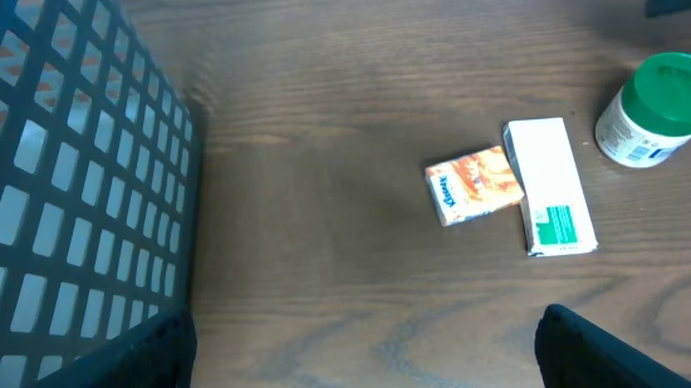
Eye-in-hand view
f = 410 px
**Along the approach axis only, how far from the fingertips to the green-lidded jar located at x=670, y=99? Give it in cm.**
Approx. 24cm.

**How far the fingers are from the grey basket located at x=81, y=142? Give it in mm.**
Something like 226mm.

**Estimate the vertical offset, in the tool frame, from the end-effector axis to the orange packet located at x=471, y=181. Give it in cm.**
The gripper should go 9cm down.

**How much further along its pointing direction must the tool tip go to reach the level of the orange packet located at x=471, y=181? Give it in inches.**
Around 10in to go.

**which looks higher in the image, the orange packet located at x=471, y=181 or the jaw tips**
The orange packet located at x=471, y=181 is higher in the image.

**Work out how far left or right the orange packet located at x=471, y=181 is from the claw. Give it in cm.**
Close to 9cm to the right.

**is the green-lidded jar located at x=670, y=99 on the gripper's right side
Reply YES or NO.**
YES.

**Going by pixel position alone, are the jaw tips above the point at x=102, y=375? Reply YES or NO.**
YES.

